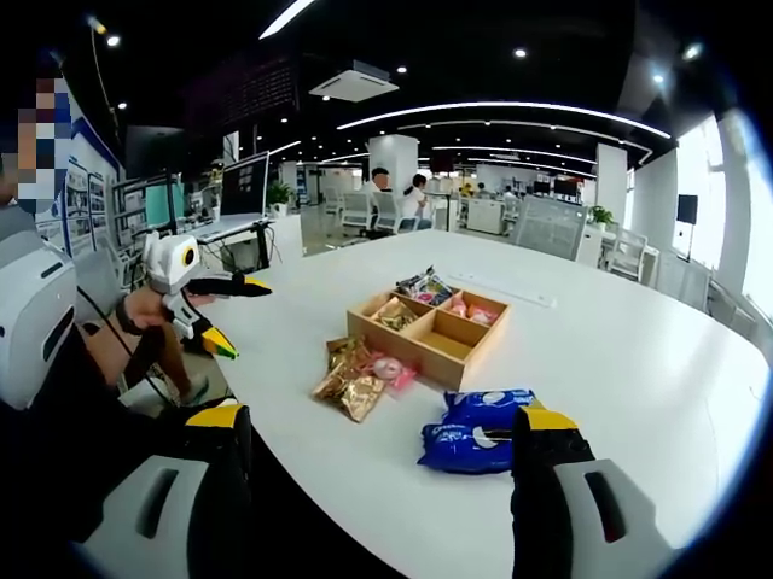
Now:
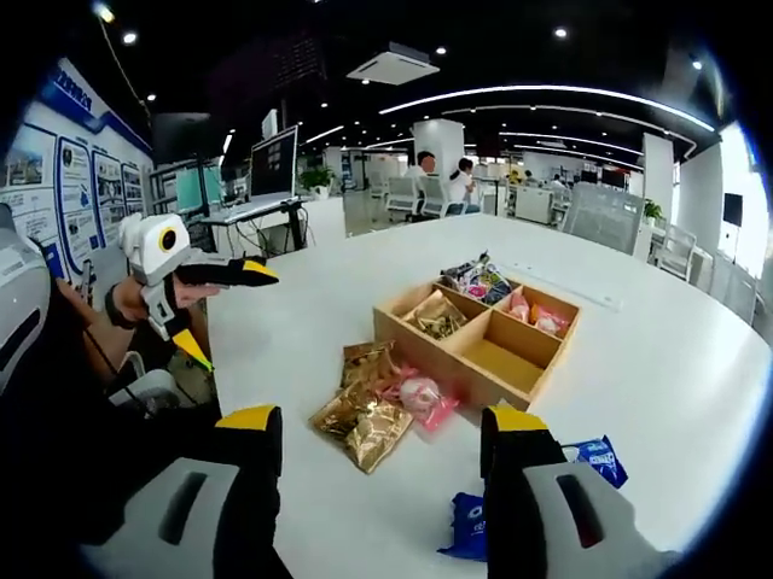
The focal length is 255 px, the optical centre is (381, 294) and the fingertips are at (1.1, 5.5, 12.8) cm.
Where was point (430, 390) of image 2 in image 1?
[394, 365]
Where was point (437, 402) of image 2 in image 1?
[401, 372]
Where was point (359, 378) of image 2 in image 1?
[342, 361]
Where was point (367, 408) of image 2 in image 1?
[352, 380]
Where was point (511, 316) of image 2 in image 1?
[451, 313]
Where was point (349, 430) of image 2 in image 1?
[341, 395]
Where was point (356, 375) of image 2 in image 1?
[340, 359]
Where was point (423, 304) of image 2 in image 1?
[384, 307]
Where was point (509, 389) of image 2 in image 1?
[449, 358]
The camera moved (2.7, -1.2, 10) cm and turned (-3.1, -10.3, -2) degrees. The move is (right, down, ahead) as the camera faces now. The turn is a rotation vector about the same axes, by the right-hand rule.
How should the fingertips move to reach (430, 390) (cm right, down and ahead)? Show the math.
Match in image 1: (394, 365)
Lens distortion: too large to triangulate
Estimated depth ≈ 21.5 cm
Right of the camera ≈ 4.4 cm
Down from the camera ≈ 8.6 cm
From the fingertips = (right, down, depth) − fingertips = (4.4, 8.6, 21.5) − (1.1, 5.5, 12.8) = (3.3, 3.1, 8.7) cm
Between the fingers? no
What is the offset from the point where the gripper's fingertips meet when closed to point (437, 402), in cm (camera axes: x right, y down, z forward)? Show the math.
Match in image 1: (401, 372)
Lens distortion: too large to triangulate
Estimated depth ≈ 20.5 cm
Right of the camera ≈ 4.9 cm
Down from the camera ≈ 9.4 cm
From the fingertips = (right, down, depth) − fingertips = (4.9, 9.4, 20.5) − (1.1, 5.5, 12.8) = (3.8, 3.9, 7.7) cm
Between the fingers? no
